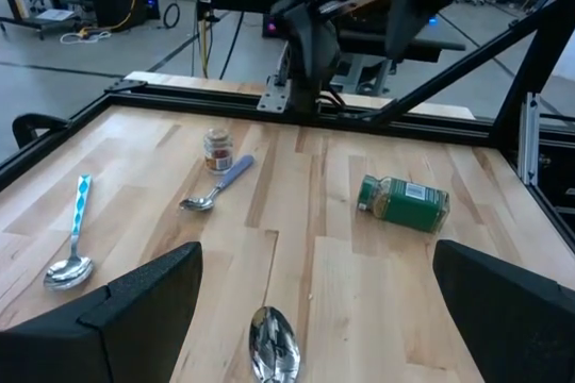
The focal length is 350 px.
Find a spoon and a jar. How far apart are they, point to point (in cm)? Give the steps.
Spoon: pixel (274, 347), depth: about 27.8 cm
Jar: pixel (218, 148), depth: about 48.0 cm
Difference in the image plane: about 20.6 cm
Depth difference = 48.0 - 27.8 = 20.2 cm
Distance = sqrt(difference in the image plane^2 + depth difference^2) = sqrt(20.6^2 + 20.2^2) = 28.9 cm
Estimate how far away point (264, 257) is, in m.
0.382
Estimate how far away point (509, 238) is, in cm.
43.4
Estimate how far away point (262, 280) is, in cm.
35.7
